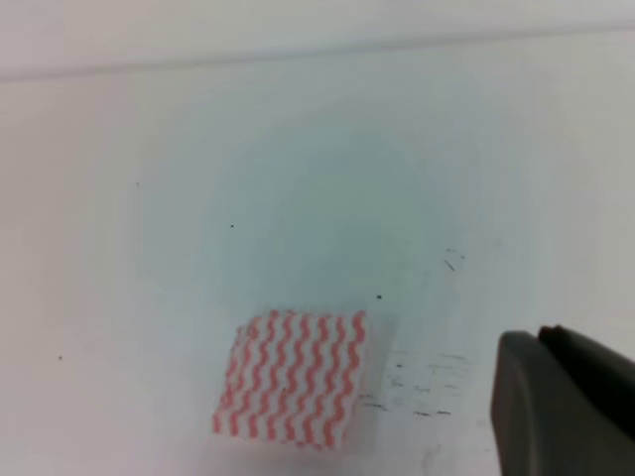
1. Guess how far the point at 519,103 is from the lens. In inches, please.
21.9
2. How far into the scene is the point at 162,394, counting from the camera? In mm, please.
459
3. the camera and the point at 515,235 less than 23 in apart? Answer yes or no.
Yes.
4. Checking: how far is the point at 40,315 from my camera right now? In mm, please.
545
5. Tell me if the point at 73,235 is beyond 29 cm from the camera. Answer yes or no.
Yes.
